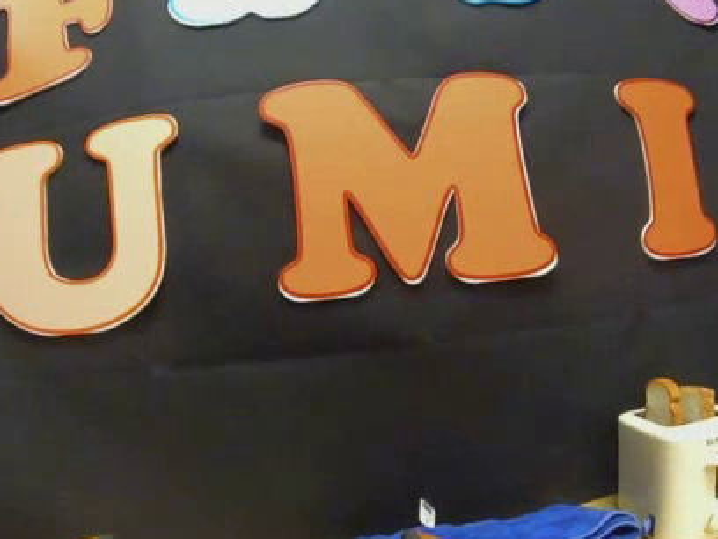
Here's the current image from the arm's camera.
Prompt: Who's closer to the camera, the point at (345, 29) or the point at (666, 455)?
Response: the point at (666, 455)

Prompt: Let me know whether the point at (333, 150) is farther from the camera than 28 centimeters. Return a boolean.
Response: true

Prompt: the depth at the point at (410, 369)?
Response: 67.0 centimeters

